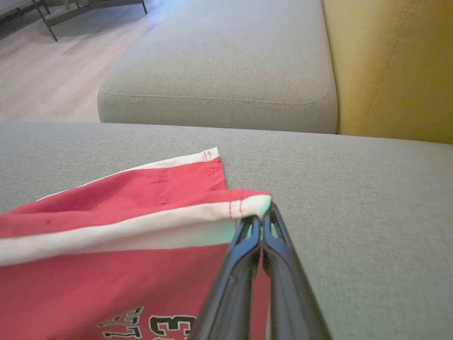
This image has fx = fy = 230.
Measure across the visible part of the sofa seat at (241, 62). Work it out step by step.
Actual size ≈ 50.7 cm
Edge pixels: (123, 56), (331, 67)
Size in the image = √((331 - 123)² + (67 - 56)²) = 208 px
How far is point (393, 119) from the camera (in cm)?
43.4
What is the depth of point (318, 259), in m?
0.218
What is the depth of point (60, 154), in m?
0.321
